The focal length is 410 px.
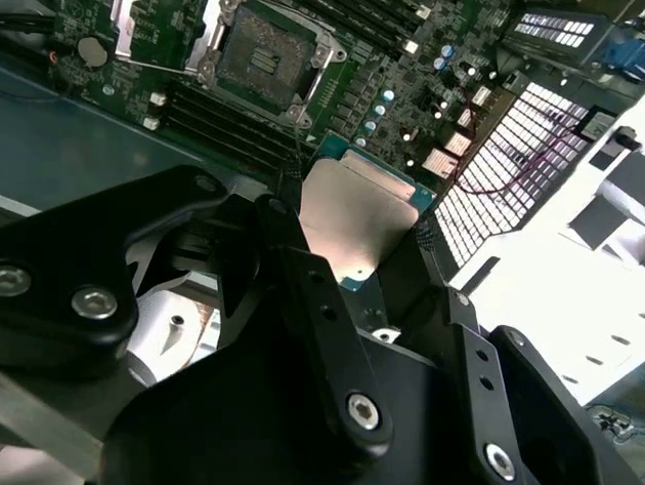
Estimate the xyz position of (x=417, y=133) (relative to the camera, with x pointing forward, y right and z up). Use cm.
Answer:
(32.1, 7.5, 8.6)

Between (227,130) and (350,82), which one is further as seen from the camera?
(227,130)

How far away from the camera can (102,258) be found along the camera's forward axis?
71 mm

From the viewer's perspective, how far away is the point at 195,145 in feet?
1.073

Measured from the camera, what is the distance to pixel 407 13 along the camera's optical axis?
0.274m

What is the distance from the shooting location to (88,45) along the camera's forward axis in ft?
0.931

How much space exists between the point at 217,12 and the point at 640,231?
41.5 cm

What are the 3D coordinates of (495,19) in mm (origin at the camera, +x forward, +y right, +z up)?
(279, 120, 154)

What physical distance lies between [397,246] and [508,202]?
0.116 m

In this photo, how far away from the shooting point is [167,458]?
5.1 cm

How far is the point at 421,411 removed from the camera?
0.249 ft

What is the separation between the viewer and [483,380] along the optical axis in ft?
0.280

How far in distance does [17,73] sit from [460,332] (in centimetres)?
36.5

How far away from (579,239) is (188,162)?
37.0 cm

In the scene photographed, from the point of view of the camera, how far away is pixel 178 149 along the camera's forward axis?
0.325m

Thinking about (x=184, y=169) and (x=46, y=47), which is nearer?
(x=184, y=169)

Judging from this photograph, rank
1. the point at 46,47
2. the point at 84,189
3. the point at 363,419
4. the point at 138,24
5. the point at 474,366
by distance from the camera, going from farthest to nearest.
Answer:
the point at 46,47 → the point at 138,24 → the point at 84,189 → the point at 474,366 → the point at 363,419

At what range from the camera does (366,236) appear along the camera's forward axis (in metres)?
0.148

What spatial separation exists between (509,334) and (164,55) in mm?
295

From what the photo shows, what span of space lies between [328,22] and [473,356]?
262 millimetres

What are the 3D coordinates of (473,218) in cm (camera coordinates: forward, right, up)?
(26.1, 9.7, 1.5)

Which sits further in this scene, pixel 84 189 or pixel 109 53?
pixel 109 53

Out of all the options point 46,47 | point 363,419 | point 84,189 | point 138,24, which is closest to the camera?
point 363,419
